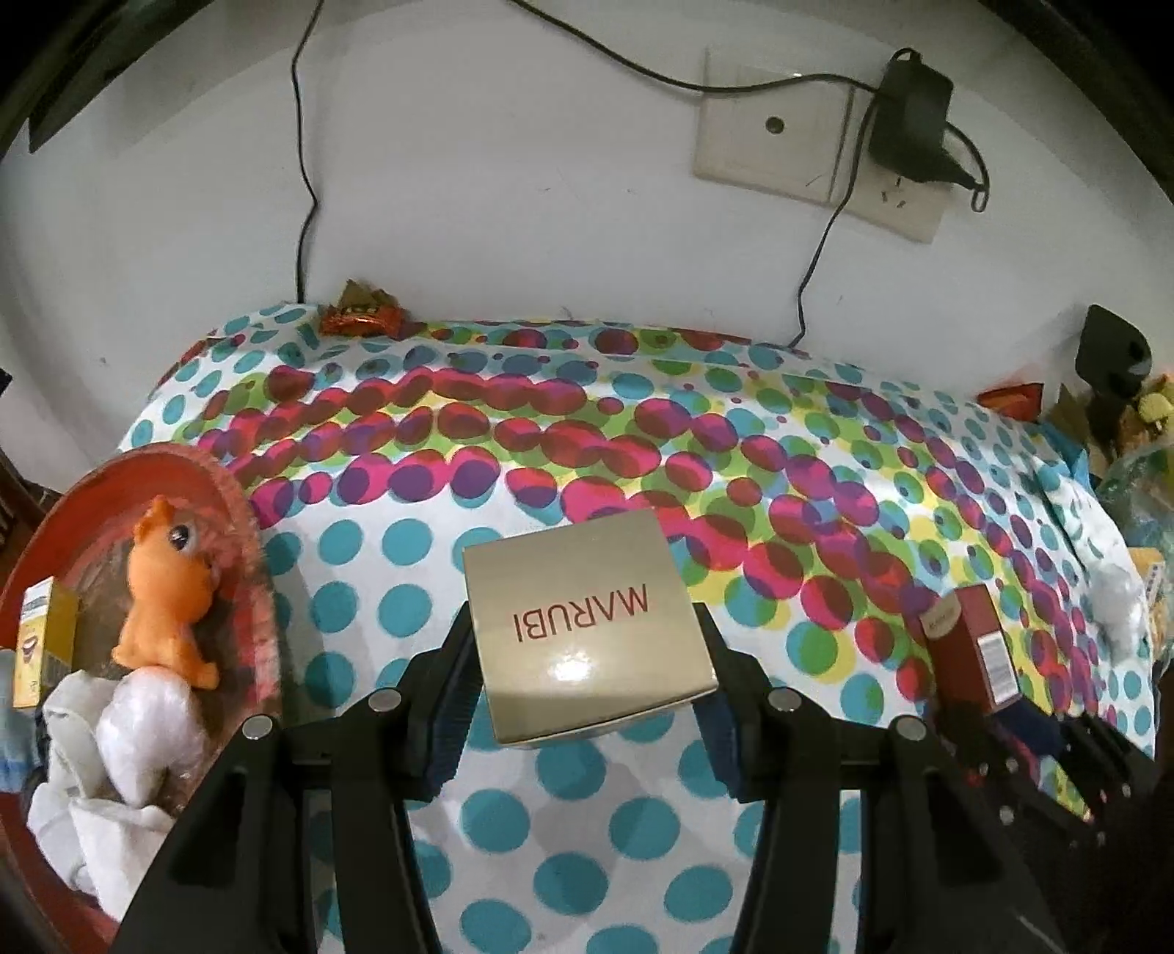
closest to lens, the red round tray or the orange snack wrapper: The red round tray
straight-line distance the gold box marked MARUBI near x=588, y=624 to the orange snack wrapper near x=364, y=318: 296 mm
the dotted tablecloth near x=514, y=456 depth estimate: 223 mm
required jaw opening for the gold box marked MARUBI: 43 mm
